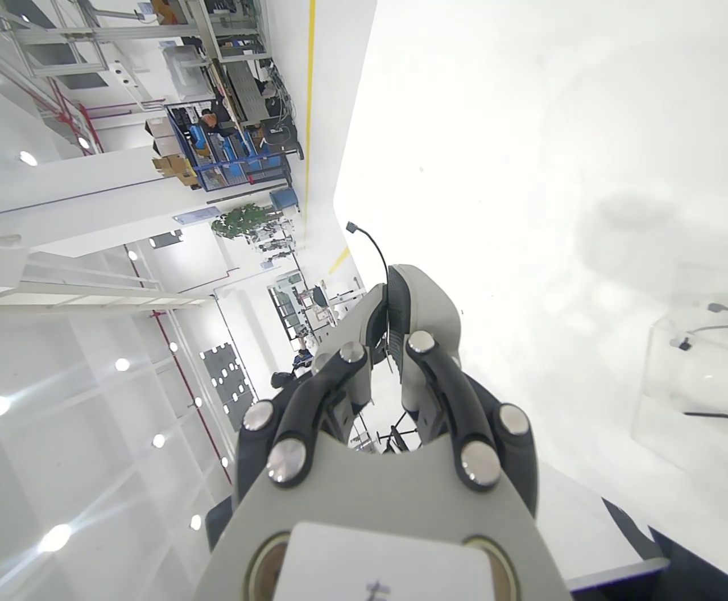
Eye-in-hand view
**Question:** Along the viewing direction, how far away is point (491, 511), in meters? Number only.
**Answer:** 0.052

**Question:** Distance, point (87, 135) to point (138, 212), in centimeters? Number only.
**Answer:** 235.7

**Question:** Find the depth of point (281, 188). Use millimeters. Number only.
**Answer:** 4833

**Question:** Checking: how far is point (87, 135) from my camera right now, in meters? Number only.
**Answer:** 4.545

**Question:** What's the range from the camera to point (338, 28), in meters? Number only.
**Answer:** 1.631

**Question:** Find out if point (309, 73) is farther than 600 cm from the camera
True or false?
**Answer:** False.

